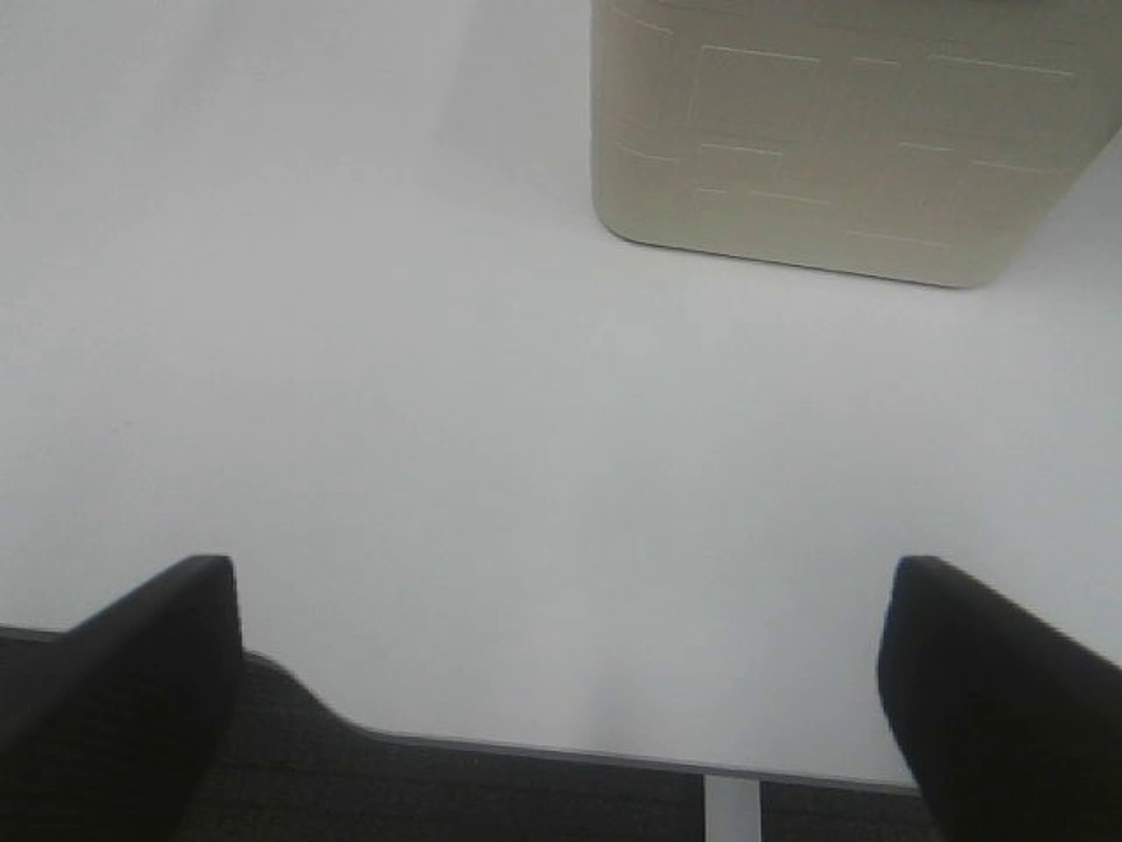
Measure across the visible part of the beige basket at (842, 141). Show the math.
Physical size ≈ 17.6 cm
Edge pixels: (591, 144), (1107, 144)
Size in pixels = 1107 − 591 = 516 px
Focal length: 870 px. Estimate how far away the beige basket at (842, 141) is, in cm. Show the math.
Depth = focal length × physical size / size in pixels = 870 × 17.6 / 516 = 29.7 cm
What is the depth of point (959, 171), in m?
0.312
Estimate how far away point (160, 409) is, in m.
0.340
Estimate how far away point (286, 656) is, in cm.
29.2
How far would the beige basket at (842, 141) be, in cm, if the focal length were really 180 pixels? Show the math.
Depth = focal length × physical size / size in pixels = 180 × 17.6 / 516 = 6.1 cm
